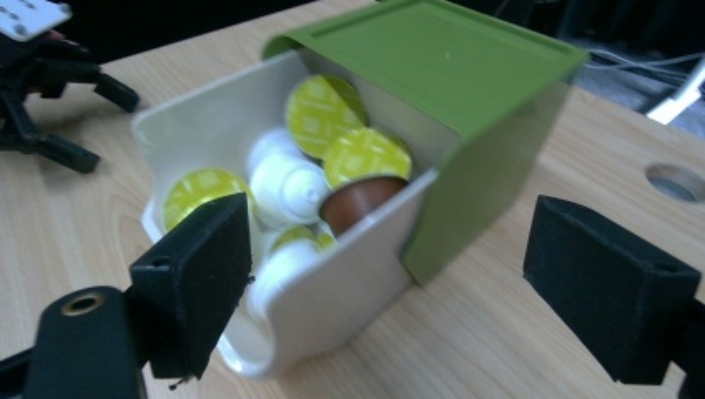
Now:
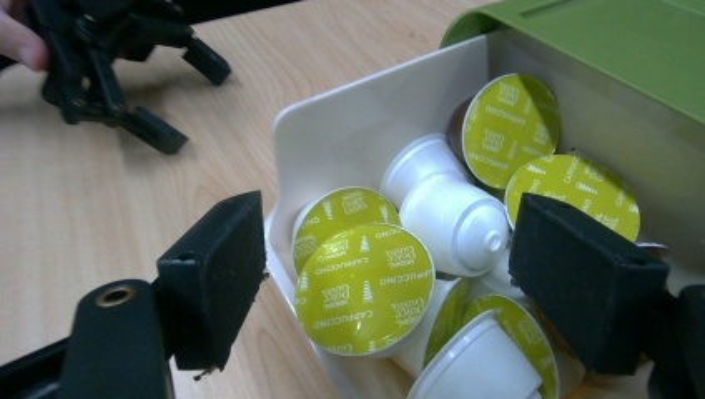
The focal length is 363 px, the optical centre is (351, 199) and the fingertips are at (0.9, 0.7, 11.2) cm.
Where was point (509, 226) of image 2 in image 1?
[325, 183]
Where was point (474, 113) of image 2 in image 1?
[292, 106]
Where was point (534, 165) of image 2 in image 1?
[344, 138]
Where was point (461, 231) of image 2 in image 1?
[285, 189]
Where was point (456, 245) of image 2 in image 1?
[284, 200]
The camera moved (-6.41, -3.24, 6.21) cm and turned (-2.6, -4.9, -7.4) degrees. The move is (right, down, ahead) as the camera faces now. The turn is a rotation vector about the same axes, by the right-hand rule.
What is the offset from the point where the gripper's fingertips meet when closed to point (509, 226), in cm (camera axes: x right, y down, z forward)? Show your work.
In image 1: (325, 183)
Lens distortion: small
With the camera's turn undone = (325, 183) rotated by (2.6, 4.9, 7.4) degrees = (359, 165)
Disparity in x = 359 - 509 = -150 px
Pixels from centre = 359 - 351 = 8 px
Depth = (focal length · move right - pixels from centre · move ahead) / disparity = (363 · (-6.41) - 8 · 6.21) / (-150) = (-2326.83 - 49.68) / (-150) = -2376.51 / (-150) = 15.8 cm
Right of the camera = (x - centre x) · depth / focal length = (509 - 351) · 15.8 / 363 = 6.9 cm
Down from the camera = (y - centre y) · depth / focal length = (226 - 199) · 15.8 / 363 = 1.2 cm
From the fingertips = (right, down, depth) - fingertips = (6.9, 1.2, 15.8) - (0.9, 0.7, 11.2) = (6.0, 0.5, 4.6) cm
Between the fingers? no
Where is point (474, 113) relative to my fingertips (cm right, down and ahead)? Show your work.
In image 1: (292, 106)
Lens distortion: small
With the camera's turn undone = (292, 106) rotated by (2.6, 4.9, 7.4) degrees = (336, 84)
Disparity in x = 336 - 474 = -138 px
Pixels from centre = 336 - 351 = -15 px
Depth = (focal length · move right - pixels from centre · move ahead) / disparity = (363 · (-6.41) - (-15) · 6.21) / (-138) = (-2326.83 - (-93.15)) / (-138) = -2233.68 / (-138) = 16.2 cm
Right of the camera = (x - centre x) · depth / focal length = (474 - 351) · 16.2 / 363 = 5.5 cm
Down from the camera = (y - centre y) · depth / focal length = (113 - 199) · 16.2 / 363 = -3.8 cm
From the fingertips = (right, down, depth) - fingertips = (5.5, -3.8, 16.2) - (0.9, 0.7, 11.2) = (4.6, -4.5, 5.0) cm
Between the fingers? no
